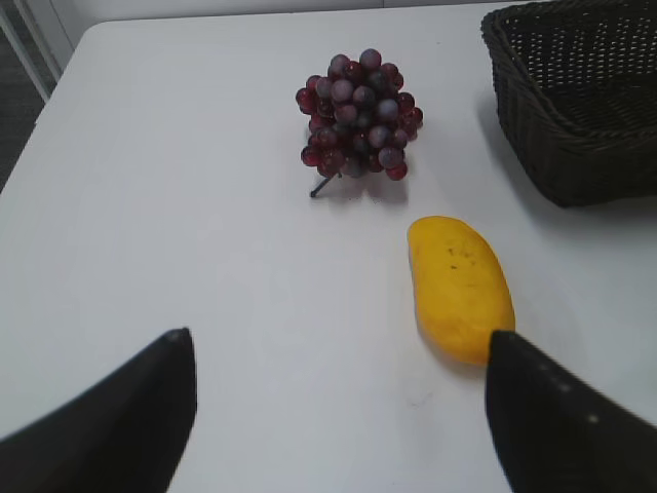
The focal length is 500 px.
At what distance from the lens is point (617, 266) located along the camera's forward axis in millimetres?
401

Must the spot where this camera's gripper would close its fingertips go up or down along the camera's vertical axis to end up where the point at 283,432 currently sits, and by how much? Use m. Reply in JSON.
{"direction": "down", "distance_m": 0.099}

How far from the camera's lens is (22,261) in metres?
0.411

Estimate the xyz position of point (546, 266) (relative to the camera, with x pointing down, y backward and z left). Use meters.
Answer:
(0.029, -0.401, -0.172)

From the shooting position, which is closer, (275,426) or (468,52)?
(275,426)

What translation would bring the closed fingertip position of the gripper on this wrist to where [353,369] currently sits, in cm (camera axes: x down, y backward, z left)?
(6.5, -23.0, -1.5)

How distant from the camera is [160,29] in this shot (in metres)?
0.620

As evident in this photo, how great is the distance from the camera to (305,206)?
1.452ft

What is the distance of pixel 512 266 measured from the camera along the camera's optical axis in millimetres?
402

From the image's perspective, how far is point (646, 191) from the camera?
434 millimetres

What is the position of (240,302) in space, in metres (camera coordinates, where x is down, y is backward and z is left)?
(0.055, -0.385, 0.067)

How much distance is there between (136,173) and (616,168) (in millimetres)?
405

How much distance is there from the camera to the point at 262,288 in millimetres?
392

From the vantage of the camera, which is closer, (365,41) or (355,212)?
(355,212)

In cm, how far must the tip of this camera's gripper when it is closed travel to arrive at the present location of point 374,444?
22.7

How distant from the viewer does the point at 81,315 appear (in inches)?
14.96

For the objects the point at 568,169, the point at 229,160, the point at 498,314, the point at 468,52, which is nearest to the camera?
the point at 498,314

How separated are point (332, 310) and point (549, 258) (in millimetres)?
180

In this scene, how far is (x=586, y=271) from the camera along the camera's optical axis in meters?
0.398

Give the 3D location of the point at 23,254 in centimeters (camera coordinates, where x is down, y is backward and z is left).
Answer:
(2.0, -41.6, 24.9)

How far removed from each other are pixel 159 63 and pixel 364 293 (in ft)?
1.228

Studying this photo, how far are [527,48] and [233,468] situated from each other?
0.441m

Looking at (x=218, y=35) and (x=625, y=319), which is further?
(x=218, y=35)

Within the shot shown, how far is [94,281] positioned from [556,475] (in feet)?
1.255

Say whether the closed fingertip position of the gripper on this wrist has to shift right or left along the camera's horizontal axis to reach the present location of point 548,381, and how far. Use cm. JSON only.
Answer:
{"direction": "right", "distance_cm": 3.7}

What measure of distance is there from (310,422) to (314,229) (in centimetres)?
15.9

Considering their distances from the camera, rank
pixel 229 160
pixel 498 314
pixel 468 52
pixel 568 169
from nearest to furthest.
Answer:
pixel 498 314
pixel 568 169
pixel 229 160
pixel 468 52
